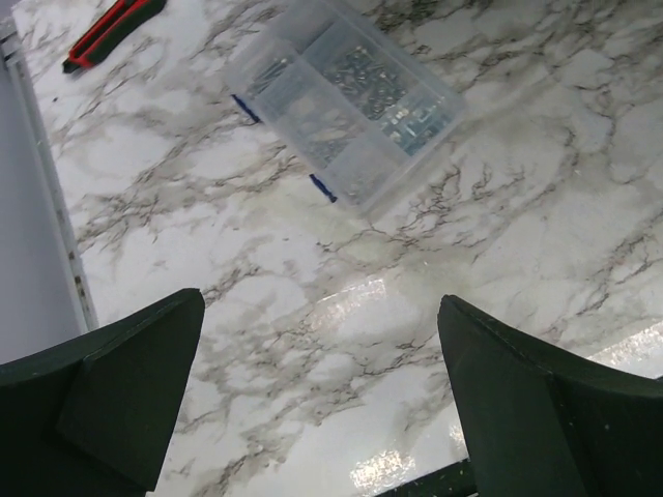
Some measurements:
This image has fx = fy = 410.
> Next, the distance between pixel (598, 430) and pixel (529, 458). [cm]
Around 2.5 cm.
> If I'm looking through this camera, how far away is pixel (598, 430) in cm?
Around 5.9 cm.
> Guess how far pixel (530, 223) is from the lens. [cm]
Around 35.3 cm.
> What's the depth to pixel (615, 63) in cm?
Around 36.2 cm.
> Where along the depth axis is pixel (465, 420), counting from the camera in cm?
Around 11.9 cm.
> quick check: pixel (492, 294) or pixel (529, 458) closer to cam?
Pixel (529, 458).
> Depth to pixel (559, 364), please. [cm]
Around 8.3 cm.
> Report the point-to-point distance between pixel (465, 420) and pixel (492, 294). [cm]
Around 25.0 cm.
